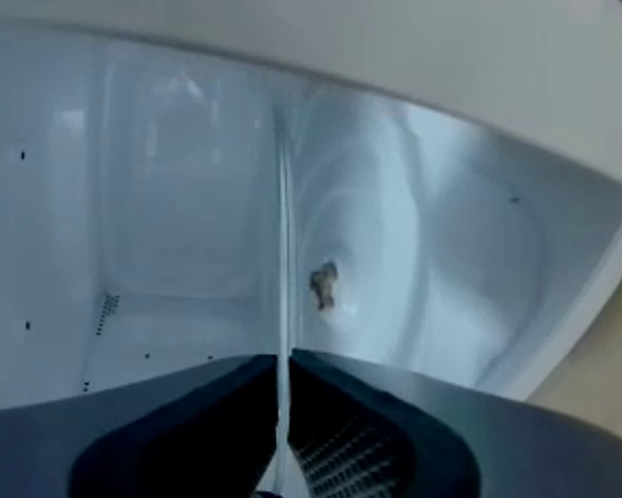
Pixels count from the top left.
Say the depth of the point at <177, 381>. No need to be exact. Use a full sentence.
The point at <177, 381> appears at a camera distance of 8 cm.
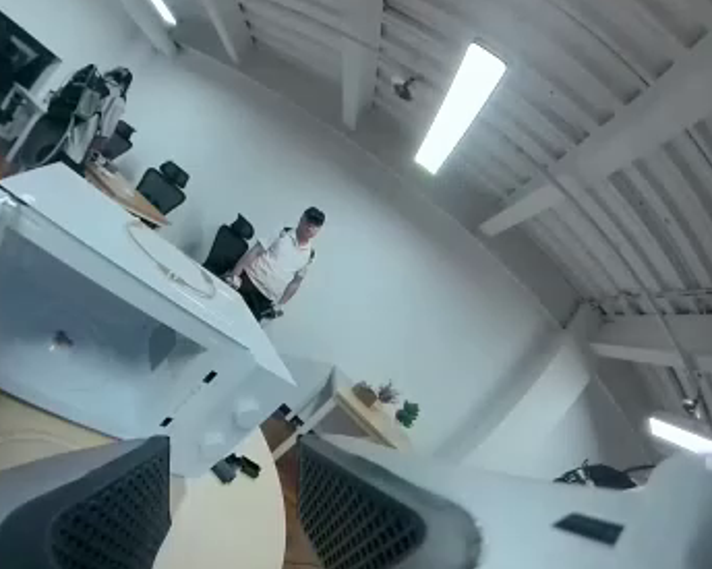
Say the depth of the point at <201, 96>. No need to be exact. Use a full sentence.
The point at <201, 96> appears at a camera distance of 300 cm.
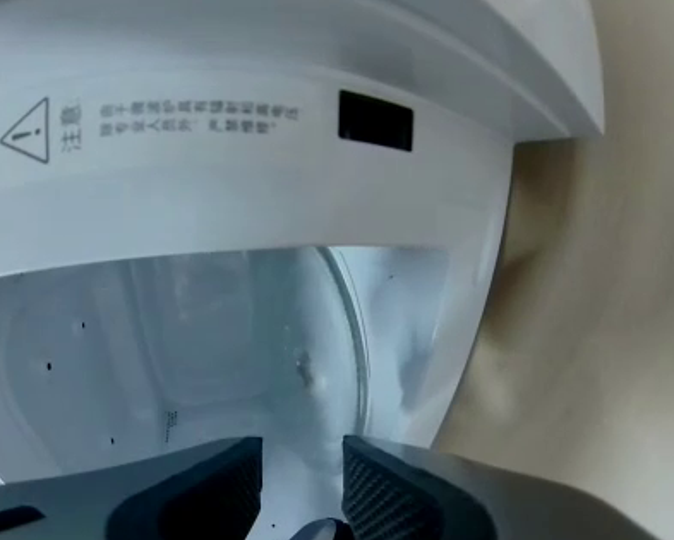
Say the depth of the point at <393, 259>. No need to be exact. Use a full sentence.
The point at <393, 259> appears at a camera distance of 12 cm.
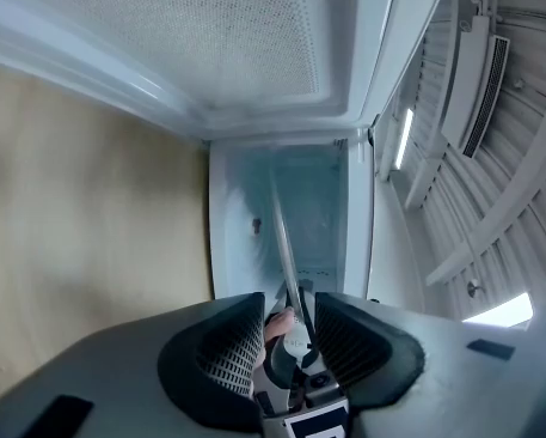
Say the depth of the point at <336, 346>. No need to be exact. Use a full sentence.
The point at <336, 346> appears at a camera distance of 8 cm.
